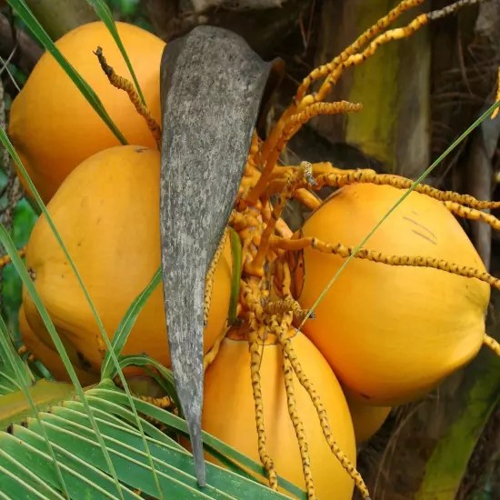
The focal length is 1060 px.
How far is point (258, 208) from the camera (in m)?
1.020
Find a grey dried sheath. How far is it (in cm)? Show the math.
Location: (200, 186)
Opposite edges: (200, 485), (211, 26)
Apparent span = sqrt((211 - 200)^2 + (485 - 26)^2) = 459 px
True span: about 36.6 cm
Distance from the camera = focal length * true span / apparent span = 1060 * 36.6 / 459 = 84.5 cm
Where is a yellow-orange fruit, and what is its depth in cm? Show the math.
Location: (110, 258)
Opposite edges: (99, 153), (128, 373)
Apparent span = sqrt((128 - 99)^2 + (373 - 153)^2) = 222 px
True span: about 18.5 cm
Distance from the camera = focal length * true span / apparent span = 1060 * 18.5 / 222 = 88.3 cm
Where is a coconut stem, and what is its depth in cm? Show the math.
Location: (259, 408)
Opposite edges: (252, 332), (272, 488)
Apparent span = sqrt((272 - 252)^2 + (488 - 332)^2) = 157 px
True span: about 13.2 cm
Distance from the camera = focal length * true span / apparent span = 1060 * 13.2 / 157 = 89.1 cm
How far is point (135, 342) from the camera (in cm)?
88.8
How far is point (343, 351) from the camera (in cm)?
97.6
